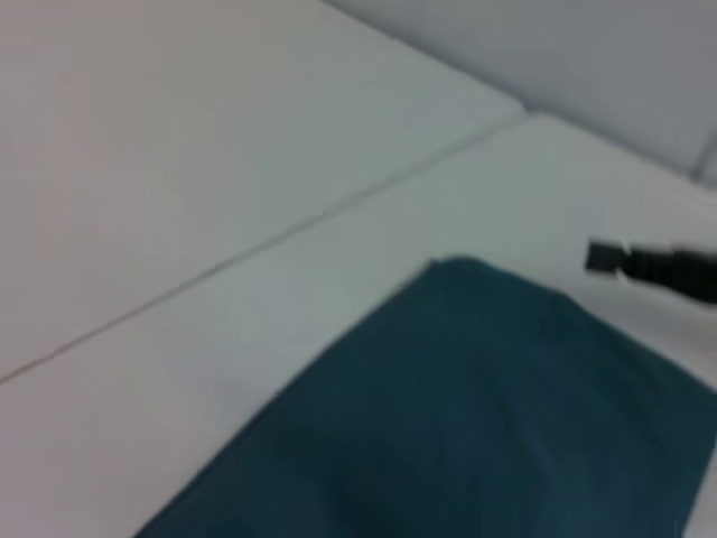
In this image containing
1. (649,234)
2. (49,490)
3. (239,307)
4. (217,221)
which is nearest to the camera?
(49,490)

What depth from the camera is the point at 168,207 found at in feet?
1.721

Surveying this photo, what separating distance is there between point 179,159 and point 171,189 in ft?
0.150

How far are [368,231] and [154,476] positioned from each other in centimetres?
26.5

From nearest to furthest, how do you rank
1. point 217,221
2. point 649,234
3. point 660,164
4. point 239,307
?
1. point 239,307
2. point 217,221
3. point 649,234
4. point 660,164

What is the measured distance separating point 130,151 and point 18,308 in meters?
0.198

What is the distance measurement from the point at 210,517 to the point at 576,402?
234 millimetres

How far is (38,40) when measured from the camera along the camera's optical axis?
0.701 meters

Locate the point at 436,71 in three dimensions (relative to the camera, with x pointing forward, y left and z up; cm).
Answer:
(83.1, -10.3, 24.5)

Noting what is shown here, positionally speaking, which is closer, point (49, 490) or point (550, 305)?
point (49, 490)

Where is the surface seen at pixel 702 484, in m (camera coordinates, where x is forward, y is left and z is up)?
(0.399, -0.204, -0.123)

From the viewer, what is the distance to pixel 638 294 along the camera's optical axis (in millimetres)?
544

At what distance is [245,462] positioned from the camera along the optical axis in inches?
14.39

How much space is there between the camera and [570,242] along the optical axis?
586 mm

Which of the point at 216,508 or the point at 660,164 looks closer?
the point at 216,508

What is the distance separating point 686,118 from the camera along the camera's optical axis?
2.305 ft

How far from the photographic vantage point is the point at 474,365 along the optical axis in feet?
1.451

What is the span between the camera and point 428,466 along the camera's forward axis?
15.01 inches

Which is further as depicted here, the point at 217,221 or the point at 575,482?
the point at 217,221

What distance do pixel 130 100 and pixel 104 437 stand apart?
0.381 m

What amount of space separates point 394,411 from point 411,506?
0.061 metres

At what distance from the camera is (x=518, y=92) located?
0.809 metres

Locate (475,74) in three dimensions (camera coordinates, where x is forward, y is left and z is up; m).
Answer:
(0.837, -0.151, 0.243)
